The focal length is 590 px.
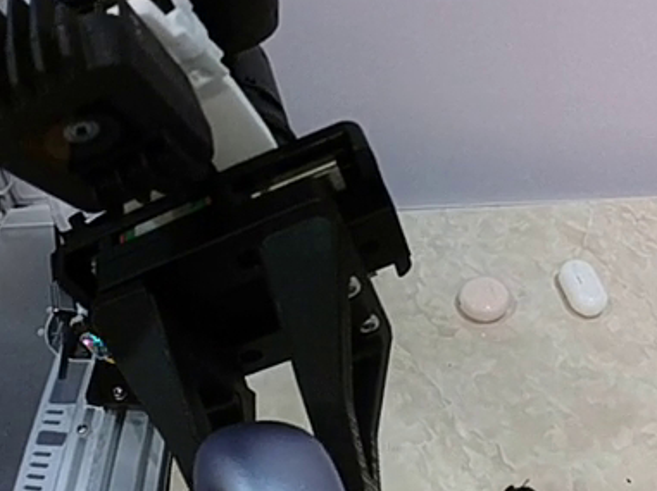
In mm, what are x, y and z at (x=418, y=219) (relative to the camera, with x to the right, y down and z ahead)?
(100, -29, 650)

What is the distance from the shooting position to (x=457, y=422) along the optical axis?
1.498ft

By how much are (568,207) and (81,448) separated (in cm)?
57.0

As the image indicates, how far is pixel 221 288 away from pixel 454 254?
47.1 cm

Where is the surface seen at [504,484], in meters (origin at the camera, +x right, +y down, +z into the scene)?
(0.133, 0.184, 0.412)

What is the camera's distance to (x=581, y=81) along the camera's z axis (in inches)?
24.06

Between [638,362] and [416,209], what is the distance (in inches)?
13.35

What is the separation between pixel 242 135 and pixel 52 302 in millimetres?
505

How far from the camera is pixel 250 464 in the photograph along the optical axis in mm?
102

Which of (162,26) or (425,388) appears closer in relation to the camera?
(162,26)

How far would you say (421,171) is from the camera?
0.69 metres

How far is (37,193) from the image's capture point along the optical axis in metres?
0.70

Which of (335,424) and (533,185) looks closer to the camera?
(335,424)

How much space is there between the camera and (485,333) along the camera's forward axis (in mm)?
524

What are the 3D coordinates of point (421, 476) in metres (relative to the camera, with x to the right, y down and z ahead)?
(0.070, 0.177, 0.425)

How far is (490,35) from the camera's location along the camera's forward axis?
0.58 metres

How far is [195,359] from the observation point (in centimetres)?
15.6

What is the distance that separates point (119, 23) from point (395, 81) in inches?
21.77

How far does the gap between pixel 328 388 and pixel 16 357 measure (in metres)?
0.51

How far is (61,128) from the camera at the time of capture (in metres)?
0.09

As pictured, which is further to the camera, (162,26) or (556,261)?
(556,261)

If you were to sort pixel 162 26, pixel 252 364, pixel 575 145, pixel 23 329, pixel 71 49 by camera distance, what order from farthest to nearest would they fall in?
pixel 575 145 > pixel 23 329 > pixel 252 364 > pixel 162 26 > pixel 71 49

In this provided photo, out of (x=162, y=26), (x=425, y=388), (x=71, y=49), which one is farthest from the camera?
(x=425, y=388)
